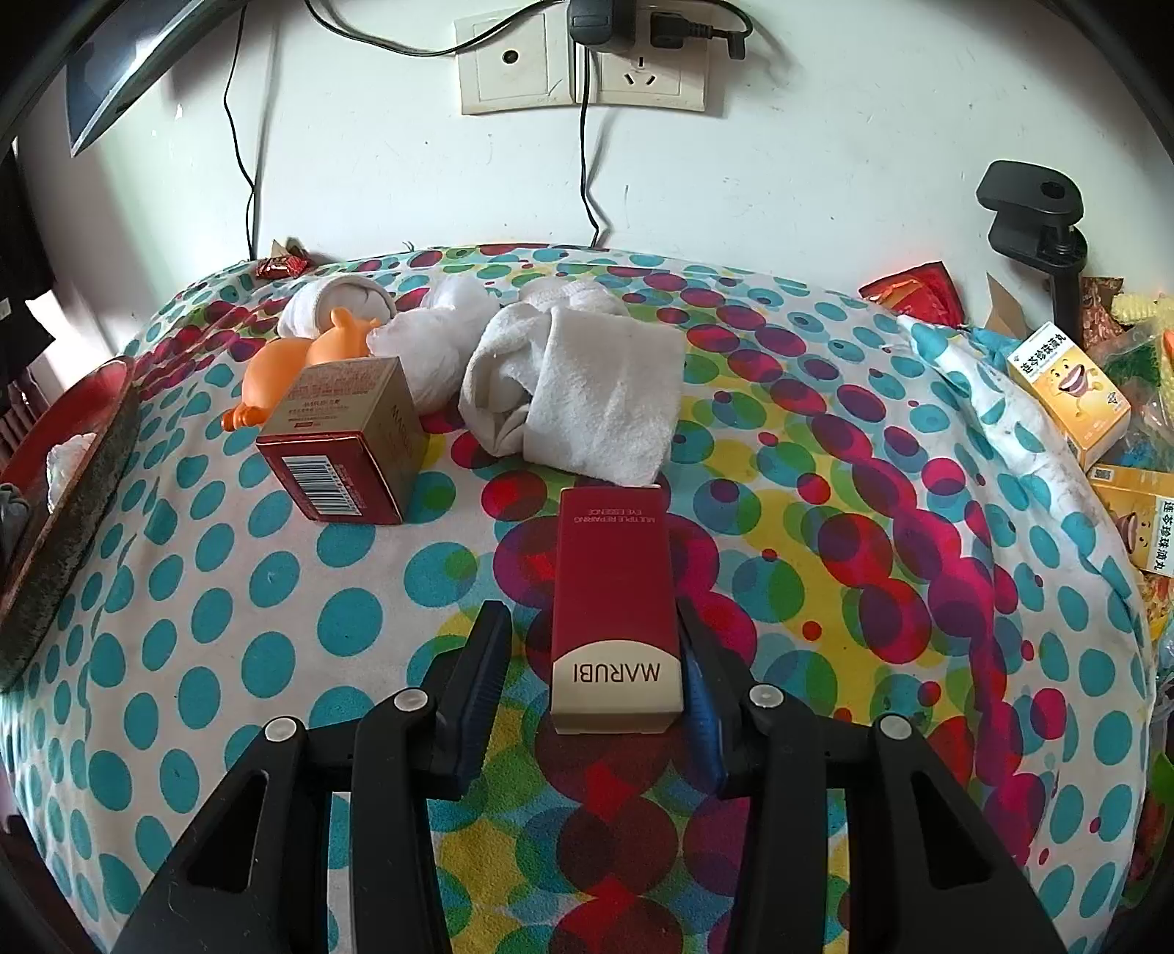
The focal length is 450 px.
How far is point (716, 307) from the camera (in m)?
0.247
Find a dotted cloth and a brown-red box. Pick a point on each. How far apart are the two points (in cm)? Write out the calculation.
Dotted cloth: at (886, 528), depth ≈ 14.5 cm
Brown-red box: at (617, 641), depth ≈ 9.7 cm
Offset across the image ≈ 11.0 cm
Depth offset = 14.5 - 9.7 = 4.8 cm
Total distance = sqrt(offset across the image^2 + depth offset^2) = sqrt(11.0^2 + 4.8^2) = 12.0 cm
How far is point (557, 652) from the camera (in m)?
0.096
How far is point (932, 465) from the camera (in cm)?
16.2
